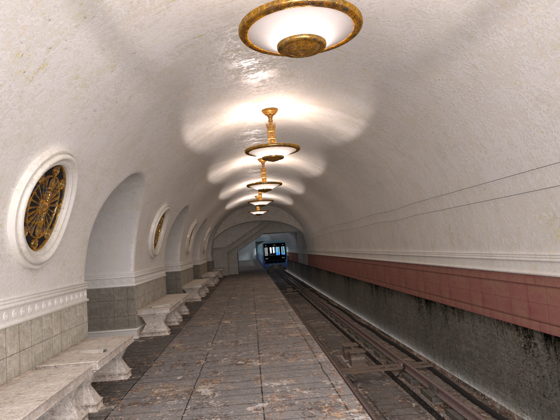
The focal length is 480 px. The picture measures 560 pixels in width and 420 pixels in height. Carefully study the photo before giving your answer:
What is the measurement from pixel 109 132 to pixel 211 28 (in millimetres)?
1716

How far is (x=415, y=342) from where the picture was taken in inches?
418

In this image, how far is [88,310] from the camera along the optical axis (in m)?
8.99

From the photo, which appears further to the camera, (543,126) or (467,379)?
(467,379)

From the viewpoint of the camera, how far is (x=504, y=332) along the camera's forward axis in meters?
6.83

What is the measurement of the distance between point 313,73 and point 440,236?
12.3ft

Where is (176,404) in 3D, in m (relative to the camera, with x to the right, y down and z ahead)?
(-1.04, 1.97, 4.91)

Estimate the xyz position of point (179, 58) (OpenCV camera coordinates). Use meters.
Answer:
(-1.14, -1.72, 5.48)

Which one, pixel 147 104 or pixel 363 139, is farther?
pixel 363 139

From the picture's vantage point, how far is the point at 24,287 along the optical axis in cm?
468

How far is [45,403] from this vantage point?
11.8 feet

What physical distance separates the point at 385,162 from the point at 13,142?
6904mm

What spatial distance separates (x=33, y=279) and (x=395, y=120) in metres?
5.47

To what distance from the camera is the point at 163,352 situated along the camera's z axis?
7559 millimetres

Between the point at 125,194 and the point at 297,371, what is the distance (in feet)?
15.0

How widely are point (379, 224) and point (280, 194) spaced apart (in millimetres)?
9939

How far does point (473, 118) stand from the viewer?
5912 mm

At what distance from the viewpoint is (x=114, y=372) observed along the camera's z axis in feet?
19.9

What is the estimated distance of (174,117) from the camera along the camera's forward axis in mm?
7156

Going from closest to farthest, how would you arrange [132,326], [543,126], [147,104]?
1. [543,126]
2. [147,104]
3. [132,326]

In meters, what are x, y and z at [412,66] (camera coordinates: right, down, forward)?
(1.60, -1.73, 5.87)

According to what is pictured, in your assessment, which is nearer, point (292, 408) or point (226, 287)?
point (292, 408)

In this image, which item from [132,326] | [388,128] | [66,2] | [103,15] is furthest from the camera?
[132,326]
